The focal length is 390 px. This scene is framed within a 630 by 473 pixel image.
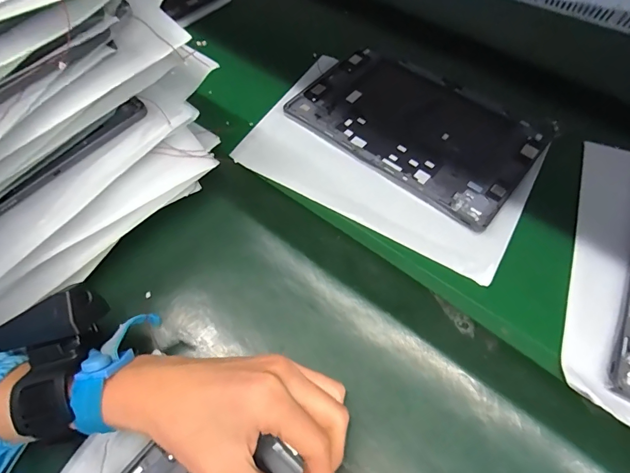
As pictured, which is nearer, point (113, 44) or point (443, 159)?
point (113, 44)

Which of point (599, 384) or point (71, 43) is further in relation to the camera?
point (599, 384)

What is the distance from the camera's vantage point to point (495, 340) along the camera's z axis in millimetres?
303

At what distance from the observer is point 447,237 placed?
1.192 feet

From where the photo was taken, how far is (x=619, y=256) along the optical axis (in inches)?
13.71

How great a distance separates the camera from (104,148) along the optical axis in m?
0.314

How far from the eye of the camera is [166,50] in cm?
27.7

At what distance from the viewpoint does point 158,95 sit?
1.076 ft

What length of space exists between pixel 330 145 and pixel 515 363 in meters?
0.270

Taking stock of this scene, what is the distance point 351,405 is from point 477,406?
0.092 m

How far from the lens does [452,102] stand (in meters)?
0.451

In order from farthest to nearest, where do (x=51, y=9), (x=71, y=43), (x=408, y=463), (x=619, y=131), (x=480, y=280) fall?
(x=619, y=131) → (x=480, y=280) → (x=408, y=463) → (x=71, y=43) → (x=51, y=9)

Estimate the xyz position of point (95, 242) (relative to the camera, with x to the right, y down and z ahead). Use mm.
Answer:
(-181, 5, 318)

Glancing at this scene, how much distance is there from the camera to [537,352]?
0.311 m

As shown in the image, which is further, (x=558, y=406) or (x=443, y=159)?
(x=443, y=159)

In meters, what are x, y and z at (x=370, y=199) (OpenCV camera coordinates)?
(0.056, -0.038, 0.391)

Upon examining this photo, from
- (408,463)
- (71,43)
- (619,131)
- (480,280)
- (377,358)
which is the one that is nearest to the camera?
(71,43)

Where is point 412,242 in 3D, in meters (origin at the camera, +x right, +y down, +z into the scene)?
(0.092, 0.006, 0.365)

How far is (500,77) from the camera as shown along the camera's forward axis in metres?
0.484

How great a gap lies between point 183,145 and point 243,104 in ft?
0.655

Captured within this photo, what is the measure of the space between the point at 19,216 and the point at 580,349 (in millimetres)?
446

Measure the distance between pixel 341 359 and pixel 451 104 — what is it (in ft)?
1.044

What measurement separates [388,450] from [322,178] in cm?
25.2
